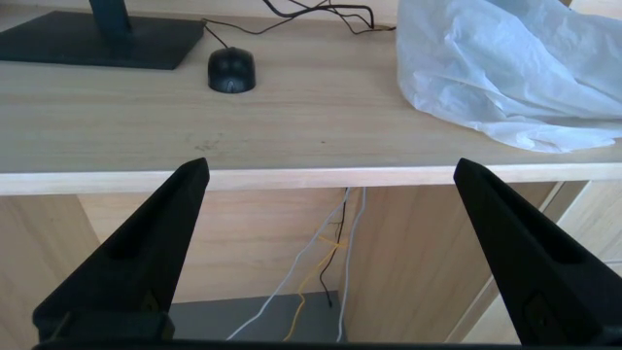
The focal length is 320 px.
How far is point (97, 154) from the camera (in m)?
0.233
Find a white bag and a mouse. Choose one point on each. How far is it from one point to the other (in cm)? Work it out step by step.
White bag: at (510, 62), depth ≈ 25.9 cm
Mouse: at (231, 61), depth ≈ 32.9 cm
Offset in the image plane ≈ 24.8 cm
Depth offset = 32.9 - 25.9 = 7.0 cm
Straight-line distance = √(offset in the image plane² + depth offset²) = √(24.8² + 7.0²) = 25.8 cm
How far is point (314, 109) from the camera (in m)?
0.311
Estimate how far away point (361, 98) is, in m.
0.338
